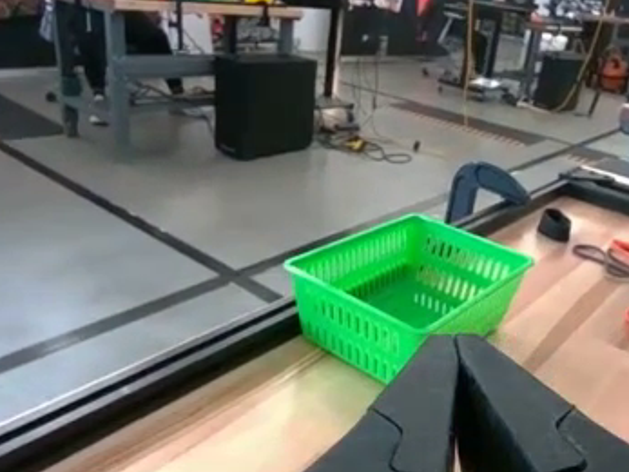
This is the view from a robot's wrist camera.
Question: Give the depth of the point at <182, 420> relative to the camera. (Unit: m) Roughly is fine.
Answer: 0.33 m from the camera.

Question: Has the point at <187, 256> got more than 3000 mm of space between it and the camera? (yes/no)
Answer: No

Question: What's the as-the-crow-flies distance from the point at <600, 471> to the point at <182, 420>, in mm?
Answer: Just about 299 mm.

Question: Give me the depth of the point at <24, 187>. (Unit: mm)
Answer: 3020 mm or so.

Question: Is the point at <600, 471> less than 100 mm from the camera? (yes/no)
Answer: Yes

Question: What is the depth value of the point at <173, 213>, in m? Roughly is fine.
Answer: I'd say 2.87 m.

